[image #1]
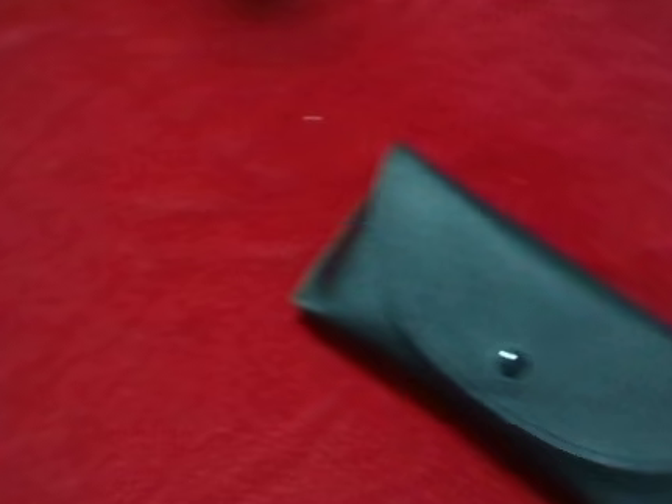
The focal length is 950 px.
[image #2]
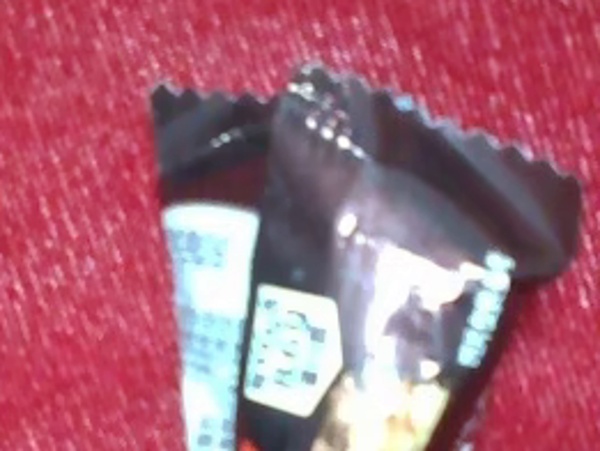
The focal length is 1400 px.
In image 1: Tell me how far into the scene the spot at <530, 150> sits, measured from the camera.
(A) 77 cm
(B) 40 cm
(B) 40 cm
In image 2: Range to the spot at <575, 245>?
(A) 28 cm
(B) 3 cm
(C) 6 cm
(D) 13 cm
(D) 13 cm
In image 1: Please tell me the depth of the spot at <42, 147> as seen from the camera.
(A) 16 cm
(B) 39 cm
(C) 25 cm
(B) 39 cm
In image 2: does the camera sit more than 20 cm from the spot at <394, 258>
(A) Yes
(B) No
(B) No
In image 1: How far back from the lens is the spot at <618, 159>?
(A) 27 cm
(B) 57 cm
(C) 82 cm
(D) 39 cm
(D) 39 cm
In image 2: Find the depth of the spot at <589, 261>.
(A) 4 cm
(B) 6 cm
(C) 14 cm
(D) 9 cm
(C) 14 cm
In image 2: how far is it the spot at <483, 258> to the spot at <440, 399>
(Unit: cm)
1 cm.
